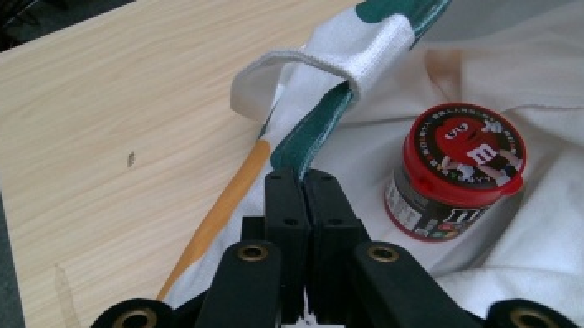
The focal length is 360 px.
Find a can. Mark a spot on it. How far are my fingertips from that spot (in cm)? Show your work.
Where the fingertips would meet: at (305, 222), depth ~ 11.4 cm
Can: at (464, 166), depth ~ 20.0 cm
Forward = object depth - fingertip depth = 20.0 - 11.4 = 8.6 cm
Right of the fingertips ~ 9.6 cm
Down from the fingertips ~ -2.6 cm
Distance = sqrt(forward**2 + right**2 + down**2) = sqrt(8.6**2 + 9.6**2 + (-2.6)**2) = 13.1 cm
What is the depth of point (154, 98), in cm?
34.6
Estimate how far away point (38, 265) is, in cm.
27.5
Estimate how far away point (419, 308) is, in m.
0.061
